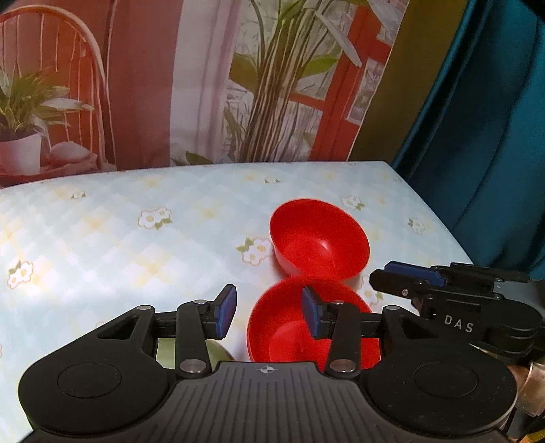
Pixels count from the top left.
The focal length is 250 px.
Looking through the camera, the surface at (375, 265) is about 0.33 meters away.
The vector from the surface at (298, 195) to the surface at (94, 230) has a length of 0.31 meters.
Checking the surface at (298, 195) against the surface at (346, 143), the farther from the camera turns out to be the surface at (346, 143).
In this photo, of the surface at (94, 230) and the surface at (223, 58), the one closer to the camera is the surface at (94, 230).
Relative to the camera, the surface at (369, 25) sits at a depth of 0.33 meters.
